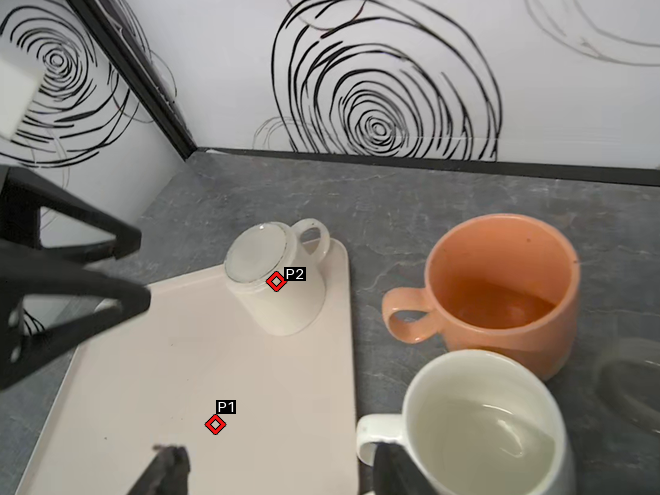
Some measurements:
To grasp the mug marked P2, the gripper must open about 9.8 cm.
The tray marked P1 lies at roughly 39.3 cm from the camera.
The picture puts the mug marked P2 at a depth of 36.7 cm.
